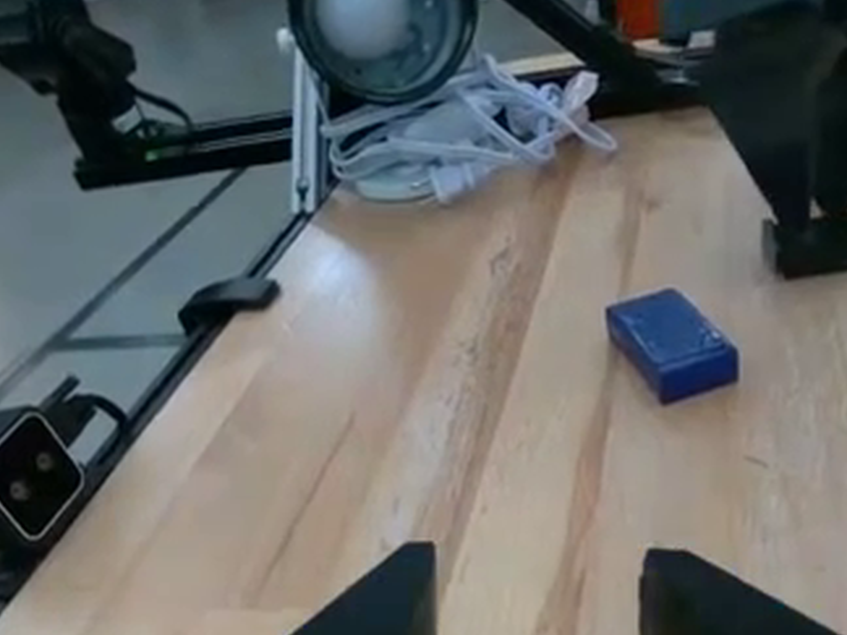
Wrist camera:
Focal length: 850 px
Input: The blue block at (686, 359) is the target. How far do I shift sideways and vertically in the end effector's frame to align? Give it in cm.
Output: You'd move 8.5 cm right and 3.9 cm down.
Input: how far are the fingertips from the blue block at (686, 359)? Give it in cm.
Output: 25.5 cm in a straight line.
